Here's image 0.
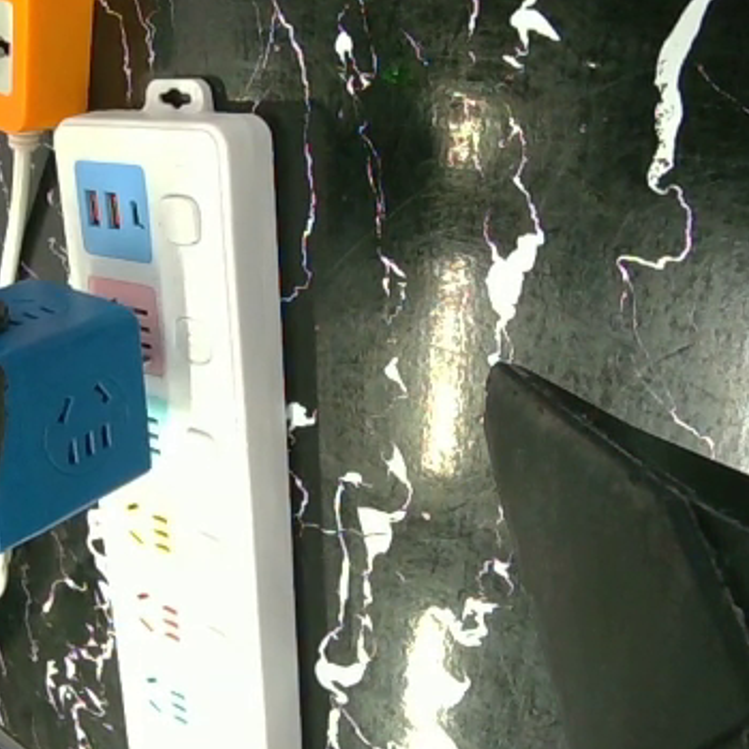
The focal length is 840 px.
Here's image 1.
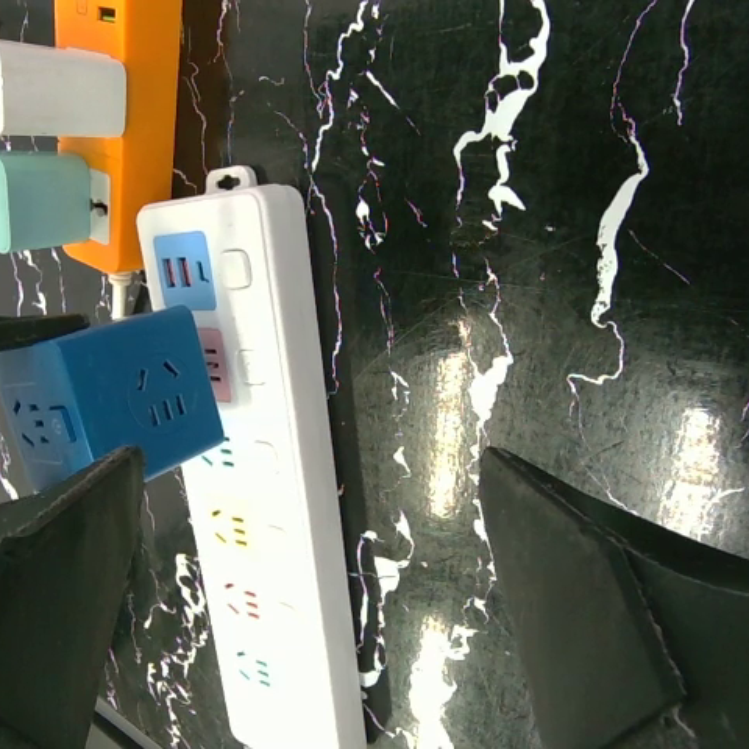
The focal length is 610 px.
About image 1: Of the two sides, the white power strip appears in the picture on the left.
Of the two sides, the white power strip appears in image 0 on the left.
